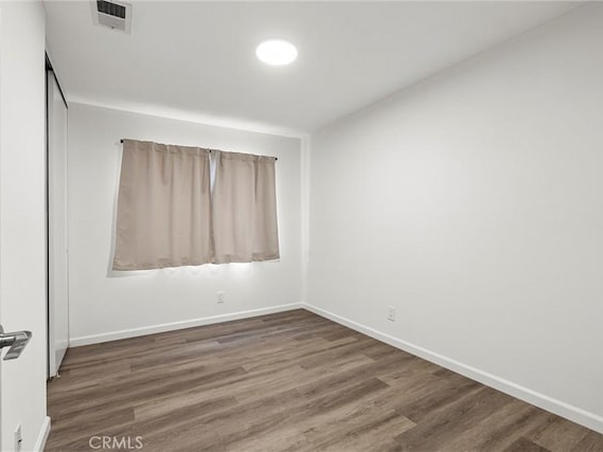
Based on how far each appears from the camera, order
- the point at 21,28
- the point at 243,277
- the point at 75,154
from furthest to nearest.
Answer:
the point at 243,277, the point at 75,154, the point at 21,28

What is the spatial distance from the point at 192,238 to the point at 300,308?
1899 mm

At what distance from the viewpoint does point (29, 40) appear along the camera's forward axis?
1588 millimetres

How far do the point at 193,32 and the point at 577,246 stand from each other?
113 inches

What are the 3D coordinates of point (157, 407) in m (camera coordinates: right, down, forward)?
(-0.99, 1.24, 2.15)

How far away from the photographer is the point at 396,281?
3.22 m

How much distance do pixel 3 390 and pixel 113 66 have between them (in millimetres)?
2414

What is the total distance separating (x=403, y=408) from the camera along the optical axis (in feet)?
7.04

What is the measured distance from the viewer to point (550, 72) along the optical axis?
2098 mm

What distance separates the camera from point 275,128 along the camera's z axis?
4.28 meters

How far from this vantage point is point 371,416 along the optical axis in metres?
2.05

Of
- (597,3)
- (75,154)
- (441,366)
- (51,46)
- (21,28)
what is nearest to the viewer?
(21,28)

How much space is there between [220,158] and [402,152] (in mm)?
2211

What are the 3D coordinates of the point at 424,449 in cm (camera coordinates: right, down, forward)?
(68, 125, 176)

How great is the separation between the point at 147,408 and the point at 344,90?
313 centimetres

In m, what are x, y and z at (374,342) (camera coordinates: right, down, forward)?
(0.77, 1.24, 3.34)

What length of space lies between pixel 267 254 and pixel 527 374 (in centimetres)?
305

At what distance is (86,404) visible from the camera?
216 cm

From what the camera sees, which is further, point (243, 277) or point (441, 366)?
point (243, 277)

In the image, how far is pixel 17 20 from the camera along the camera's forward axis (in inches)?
56.3

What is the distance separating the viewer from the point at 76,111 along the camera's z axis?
3.28 metres

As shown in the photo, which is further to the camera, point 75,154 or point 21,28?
point 75,154
